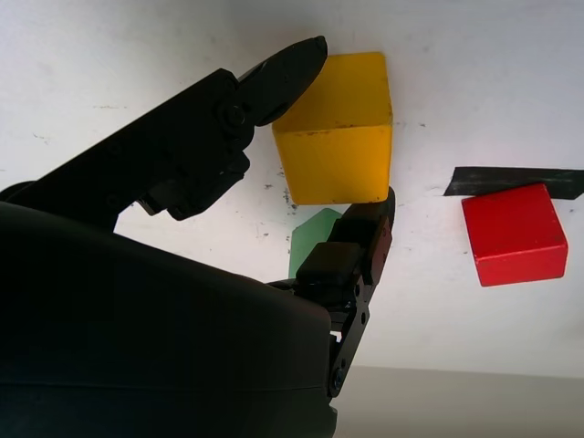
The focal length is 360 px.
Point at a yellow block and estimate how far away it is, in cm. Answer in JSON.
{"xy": [337, 127], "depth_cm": 13.7}
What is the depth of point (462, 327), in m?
0.469
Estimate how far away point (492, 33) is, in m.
0.148
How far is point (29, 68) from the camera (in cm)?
18.0
